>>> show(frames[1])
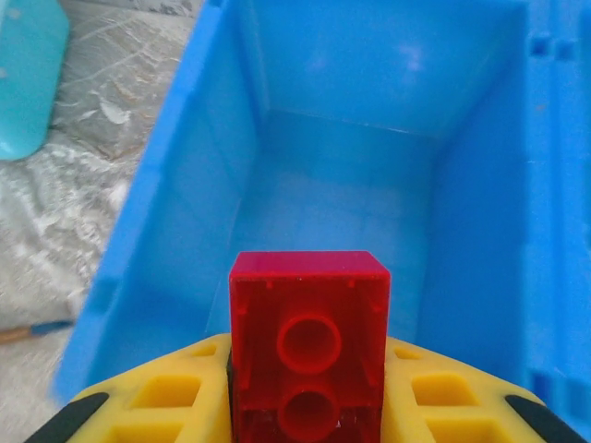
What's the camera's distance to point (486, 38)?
17.5 cm or so.
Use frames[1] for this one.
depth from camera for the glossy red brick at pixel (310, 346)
It's 6.7 cm away.
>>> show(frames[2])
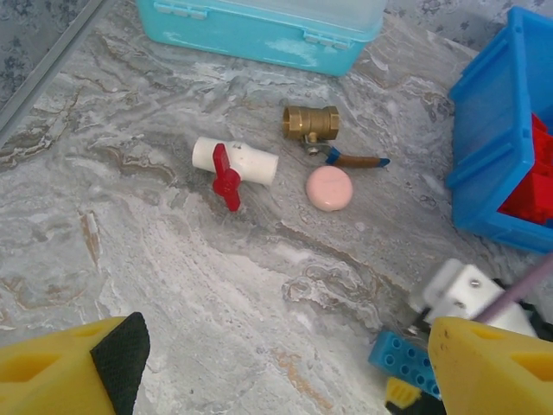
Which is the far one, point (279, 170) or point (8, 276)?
Farther: point (279, 170)
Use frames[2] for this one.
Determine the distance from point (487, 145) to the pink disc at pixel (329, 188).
The distance is about 16.1 cm.
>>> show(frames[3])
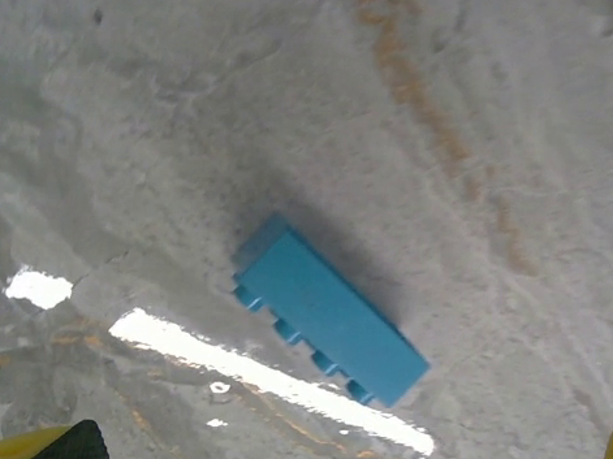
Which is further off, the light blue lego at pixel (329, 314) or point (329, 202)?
My answer is point (329, 202).
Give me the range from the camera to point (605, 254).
19.3 cm, roughly.
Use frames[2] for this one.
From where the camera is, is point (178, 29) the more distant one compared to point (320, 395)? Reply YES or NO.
YES
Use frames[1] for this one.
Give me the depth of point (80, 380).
The depth is 10.9 cm.
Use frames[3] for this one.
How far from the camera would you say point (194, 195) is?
The camera is 16.5 cm from point (194, 195).
